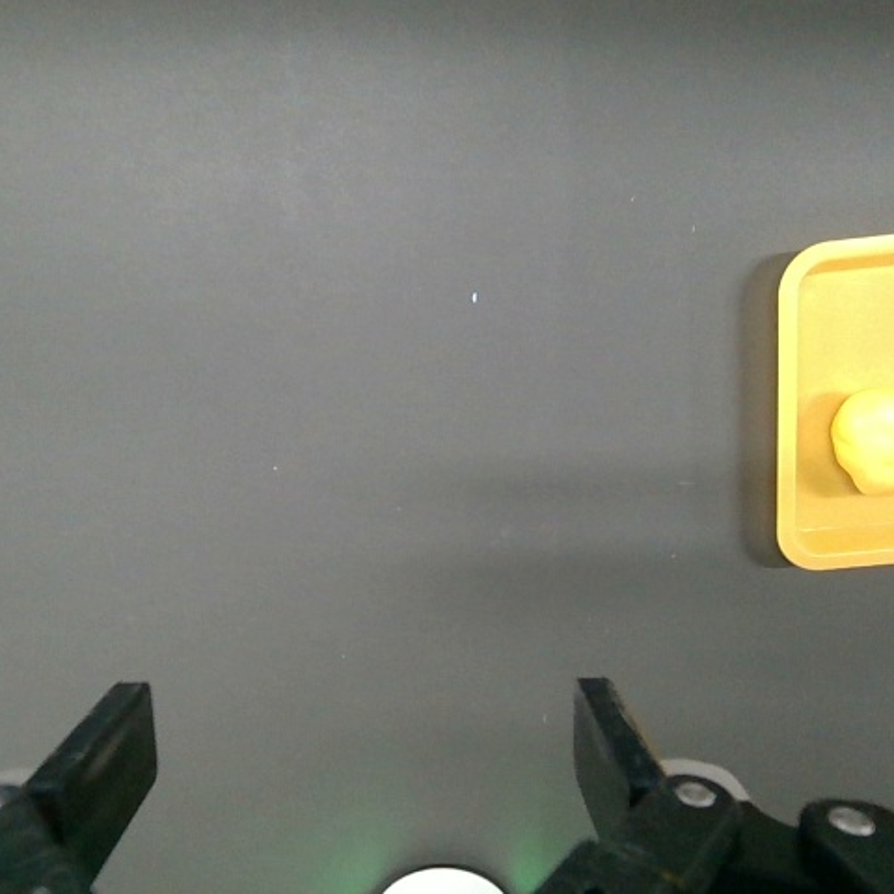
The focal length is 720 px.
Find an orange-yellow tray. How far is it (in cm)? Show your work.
Pixel: (893, 311)
Edge pixels: (889, 235), (889, 563)
Apparent size = 563 − 235 = 328 px
True size ≈ 26.6 cm
Distance from the camera = focal length × true size / apparent size = 720 × 26.6 / 328 = 58.4 cm
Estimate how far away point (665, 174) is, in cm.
55.7
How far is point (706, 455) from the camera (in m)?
0.608
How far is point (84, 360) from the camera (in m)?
0.606
